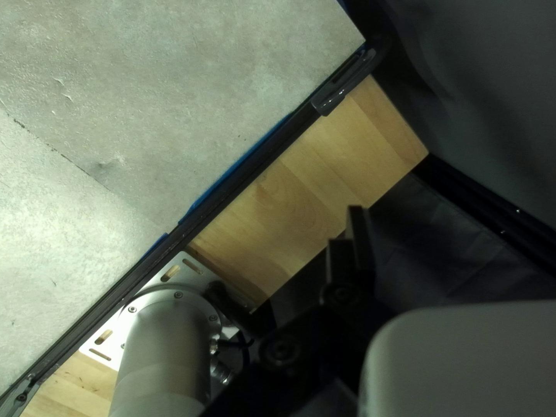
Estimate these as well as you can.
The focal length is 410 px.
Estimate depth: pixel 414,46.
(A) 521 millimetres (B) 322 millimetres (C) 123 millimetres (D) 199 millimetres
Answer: (A) 521 millimetres
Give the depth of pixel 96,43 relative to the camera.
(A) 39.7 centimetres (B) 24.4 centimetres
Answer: (A) 39.7 centimetres
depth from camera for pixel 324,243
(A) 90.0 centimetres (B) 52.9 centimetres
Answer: (B) 52.9 centimetres
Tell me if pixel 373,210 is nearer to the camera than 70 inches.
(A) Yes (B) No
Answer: (A) Yes
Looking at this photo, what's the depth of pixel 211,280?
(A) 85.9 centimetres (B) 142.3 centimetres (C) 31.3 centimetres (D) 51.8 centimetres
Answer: (D) 51.8 centimetres
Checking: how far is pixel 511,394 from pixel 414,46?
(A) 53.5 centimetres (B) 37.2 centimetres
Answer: (A) 53.5 centimetres
